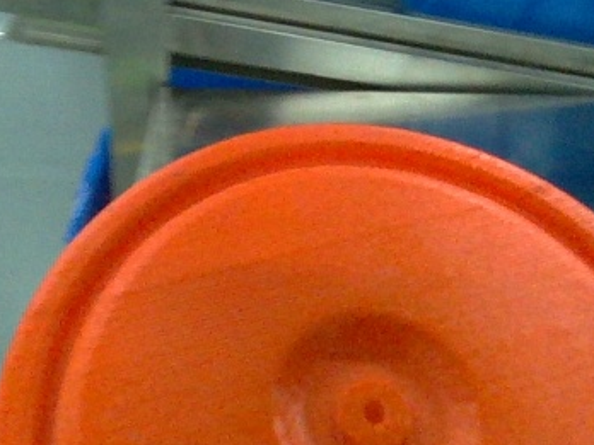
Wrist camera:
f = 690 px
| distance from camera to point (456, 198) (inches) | 3.4 |
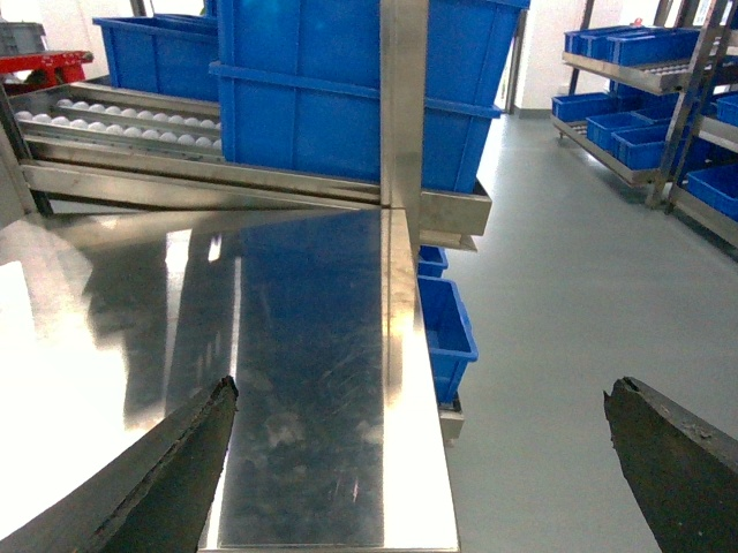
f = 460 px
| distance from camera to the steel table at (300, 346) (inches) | 17.6 |
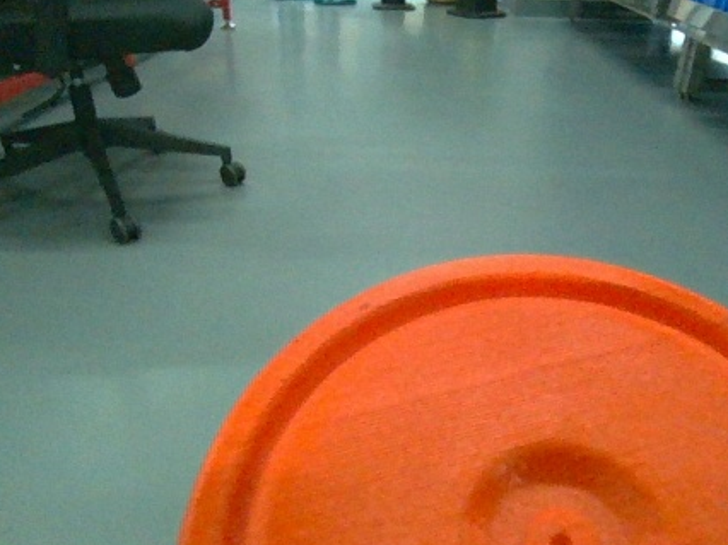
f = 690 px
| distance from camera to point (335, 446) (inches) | 3.5 |
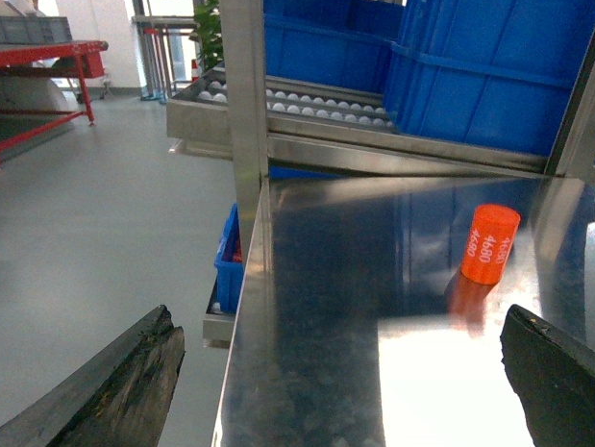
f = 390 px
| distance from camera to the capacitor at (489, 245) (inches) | 16.6 |
